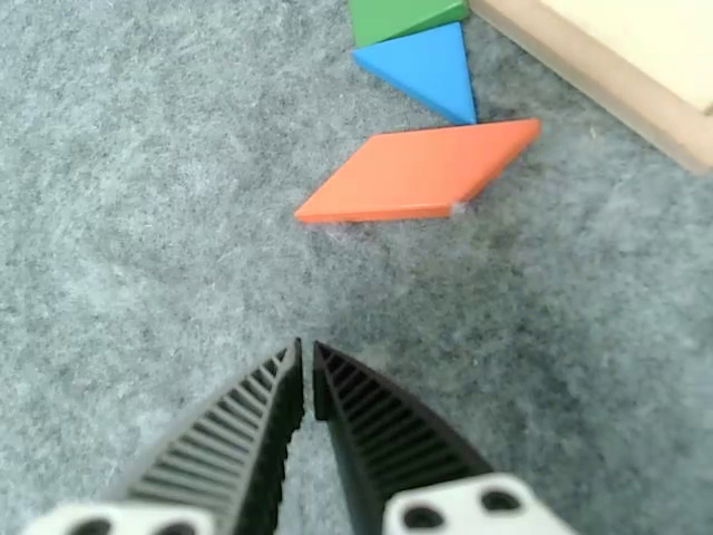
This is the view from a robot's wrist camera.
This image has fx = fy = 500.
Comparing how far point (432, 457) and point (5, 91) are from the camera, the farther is point (5, 91).
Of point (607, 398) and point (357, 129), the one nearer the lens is point (607, 398).
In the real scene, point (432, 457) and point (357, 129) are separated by 3.8 inches, point to point.
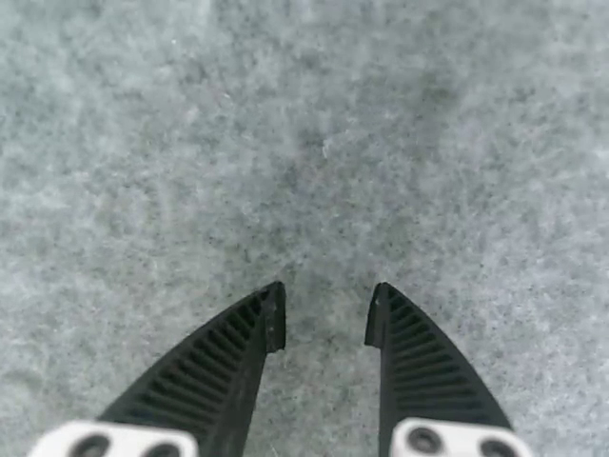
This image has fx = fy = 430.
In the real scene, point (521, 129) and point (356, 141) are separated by 1.9 inches, point to point.
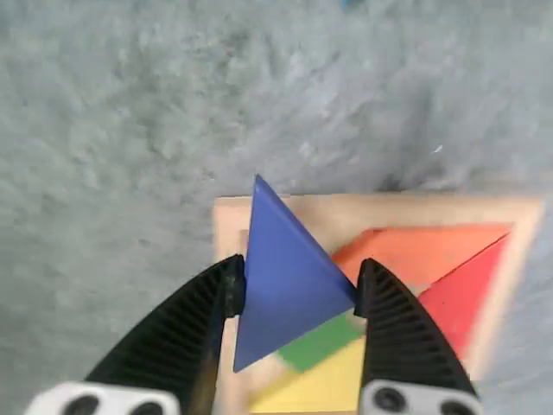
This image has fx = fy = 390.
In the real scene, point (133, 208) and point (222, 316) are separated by 2.5 inches, point to point.
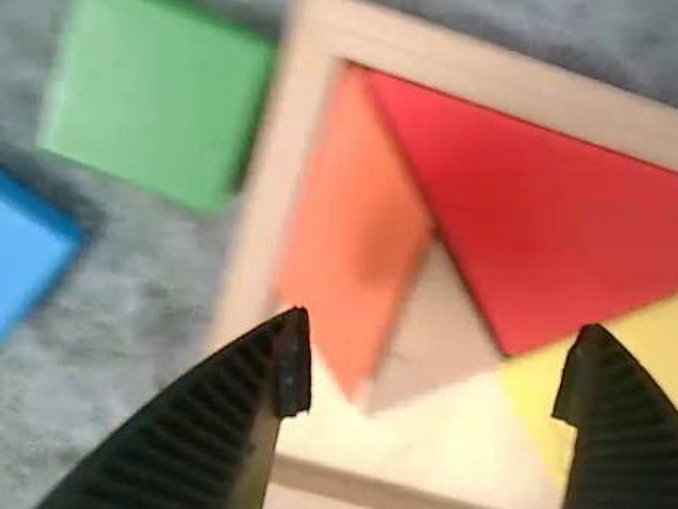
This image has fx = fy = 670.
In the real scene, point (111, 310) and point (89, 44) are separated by 2.5 inches, point to point.
